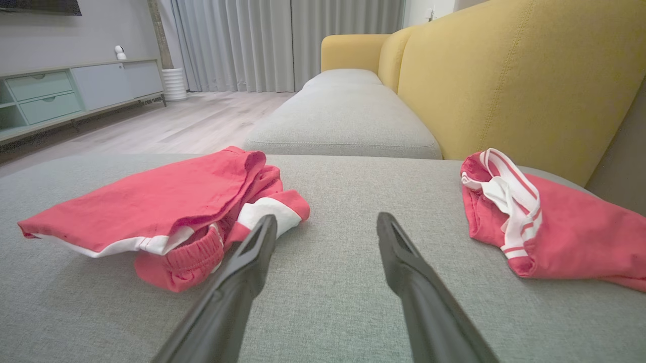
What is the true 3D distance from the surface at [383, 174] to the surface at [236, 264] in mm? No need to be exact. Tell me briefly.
Straight line: 328 millimeters.
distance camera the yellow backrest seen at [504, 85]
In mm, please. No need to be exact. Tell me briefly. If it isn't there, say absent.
493 millimeters or so.
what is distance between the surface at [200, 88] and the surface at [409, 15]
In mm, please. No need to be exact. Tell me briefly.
My estimate is 3084 millimeters.
